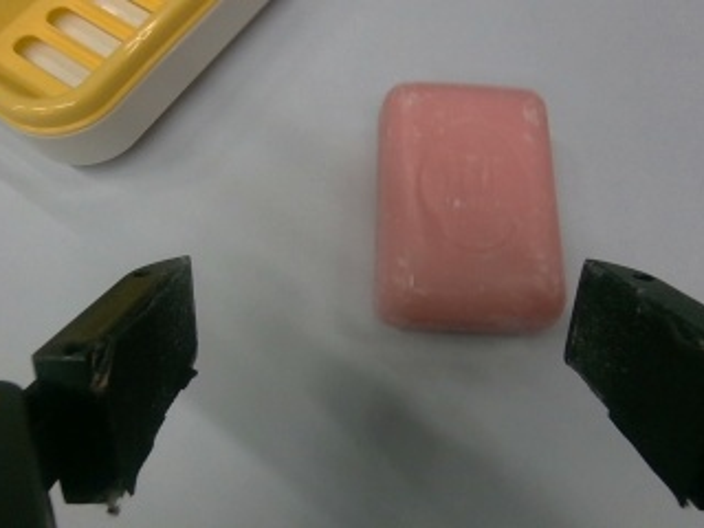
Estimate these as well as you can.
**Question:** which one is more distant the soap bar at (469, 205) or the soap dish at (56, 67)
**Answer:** soap dish

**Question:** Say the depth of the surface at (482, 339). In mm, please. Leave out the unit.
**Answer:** 160

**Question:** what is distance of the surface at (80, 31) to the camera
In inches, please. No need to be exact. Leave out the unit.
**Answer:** 7

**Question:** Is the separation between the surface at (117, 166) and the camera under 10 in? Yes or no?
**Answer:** yes

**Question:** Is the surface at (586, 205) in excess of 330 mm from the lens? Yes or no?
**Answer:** no

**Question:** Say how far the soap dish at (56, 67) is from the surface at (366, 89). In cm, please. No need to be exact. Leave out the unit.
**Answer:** 12

